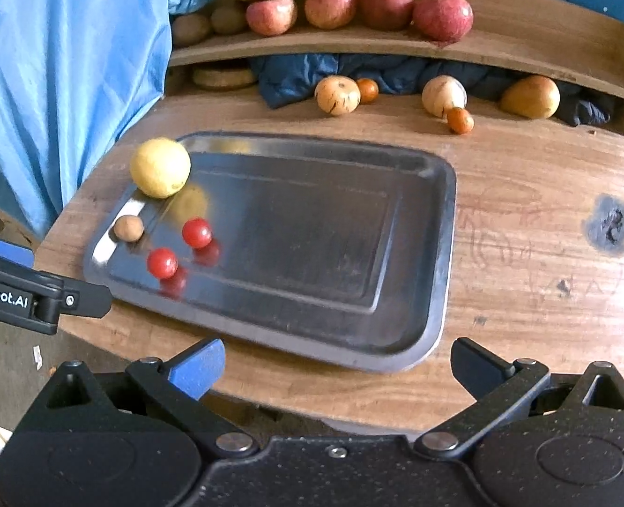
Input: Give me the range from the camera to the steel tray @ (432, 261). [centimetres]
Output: 23.1
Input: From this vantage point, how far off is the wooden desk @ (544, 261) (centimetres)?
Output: 22.7
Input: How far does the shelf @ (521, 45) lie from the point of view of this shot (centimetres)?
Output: 31.8
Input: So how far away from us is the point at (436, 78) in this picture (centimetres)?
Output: 32.9
